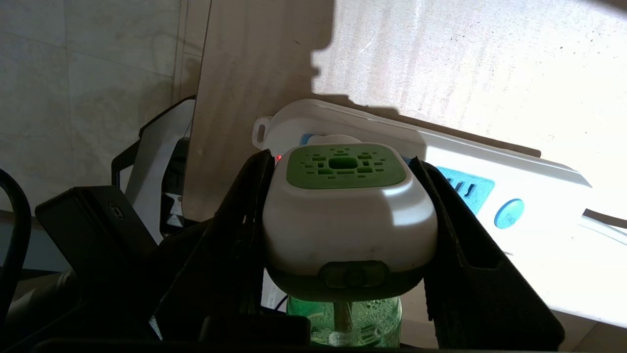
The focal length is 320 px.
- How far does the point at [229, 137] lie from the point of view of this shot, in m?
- It's roughly 0.193 m from the lens.
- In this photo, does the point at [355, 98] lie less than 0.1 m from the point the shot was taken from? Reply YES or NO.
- NO
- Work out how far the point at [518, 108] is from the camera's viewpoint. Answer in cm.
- Approximately 18.6 cm.
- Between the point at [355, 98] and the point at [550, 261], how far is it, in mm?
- Looks like 186 mm.
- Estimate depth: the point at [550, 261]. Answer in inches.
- Somewhere near 8.9 in.
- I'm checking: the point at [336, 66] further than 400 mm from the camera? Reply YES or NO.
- NO
